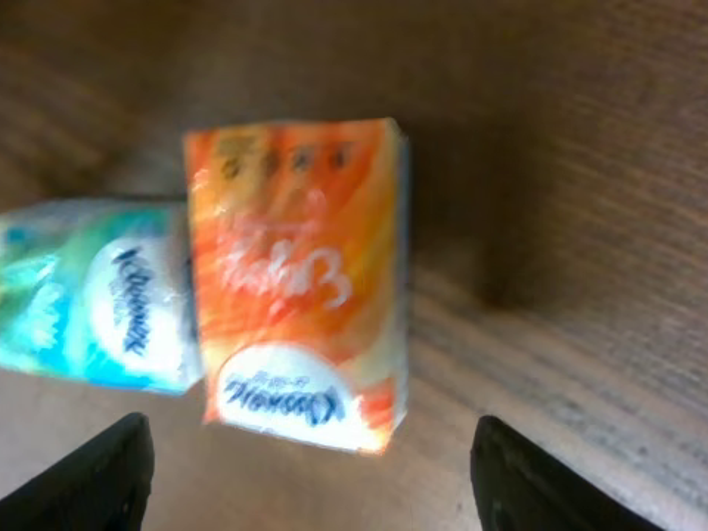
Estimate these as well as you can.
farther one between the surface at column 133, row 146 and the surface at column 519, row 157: the surface at column 133, row 146
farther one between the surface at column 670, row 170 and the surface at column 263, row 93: the surface at column 263, row 93
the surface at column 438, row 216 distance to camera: 12.5 cm
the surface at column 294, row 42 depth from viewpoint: 12.9 cm
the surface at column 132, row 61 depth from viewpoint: 14.4 cm
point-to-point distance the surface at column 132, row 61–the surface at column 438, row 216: 10.7 cm
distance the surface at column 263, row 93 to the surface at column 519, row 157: 7.1 cm
